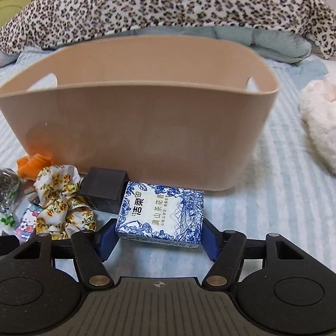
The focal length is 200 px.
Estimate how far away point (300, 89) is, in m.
0.41
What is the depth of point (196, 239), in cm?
12.2
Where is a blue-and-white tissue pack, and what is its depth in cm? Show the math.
Position in the image: (162, 216)
Opposite edges: (119, 209), (202, 220)
Size in the image = sqrt((202 - 119)**2 + (220 - 209)**2) = 84 px
Physical size ~ 5.6 cm
Depth = focal length * physical size / size in the image = 200 * 5.6 / 84 = 13.3 cm
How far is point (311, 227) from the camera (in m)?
0.17
